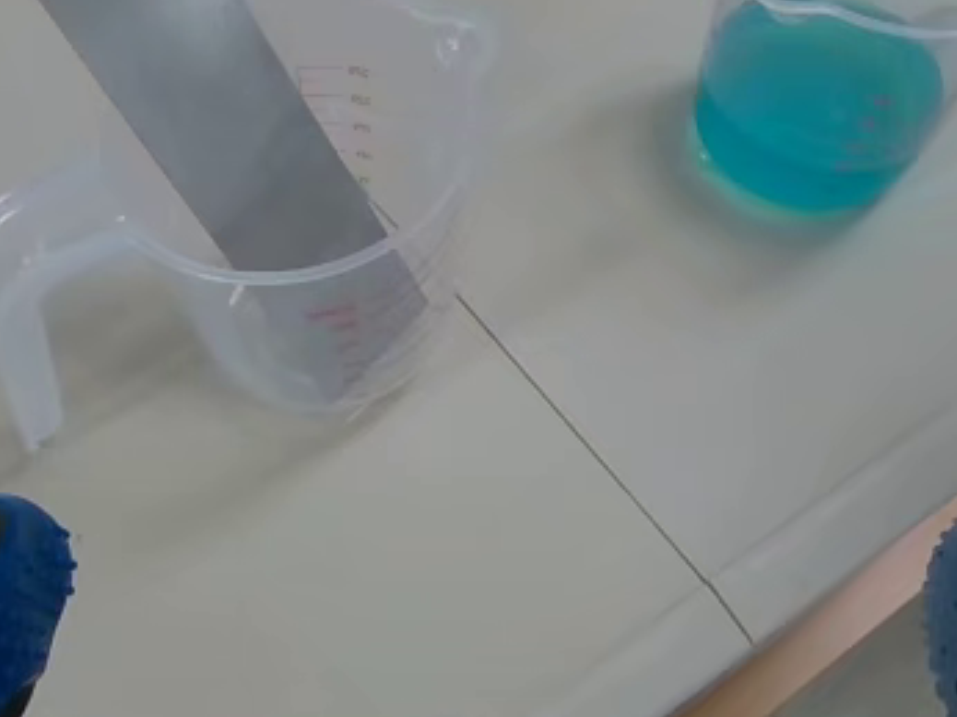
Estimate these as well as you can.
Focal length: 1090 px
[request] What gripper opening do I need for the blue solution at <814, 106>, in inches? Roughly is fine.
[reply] Somewhere near 3 in.
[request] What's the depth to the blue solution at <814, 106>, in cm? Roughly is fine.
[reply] Approximately 32 cm.
